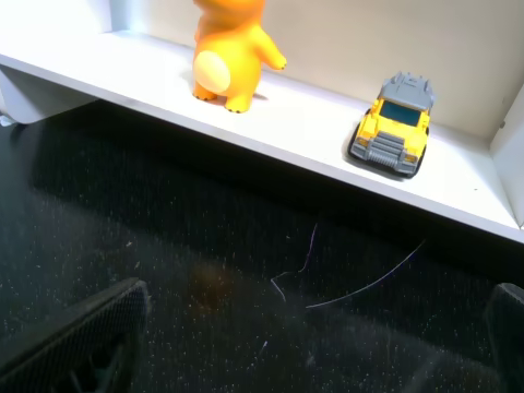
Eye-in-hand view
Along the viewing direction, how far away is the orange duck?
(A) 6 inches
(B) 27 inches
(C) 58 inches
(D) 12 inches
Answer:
(D) 12 inches
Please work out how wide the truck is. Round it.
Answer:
2 inches
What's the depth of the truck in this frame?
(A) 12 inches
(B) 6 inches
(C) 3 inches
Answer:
(A) 12 inches
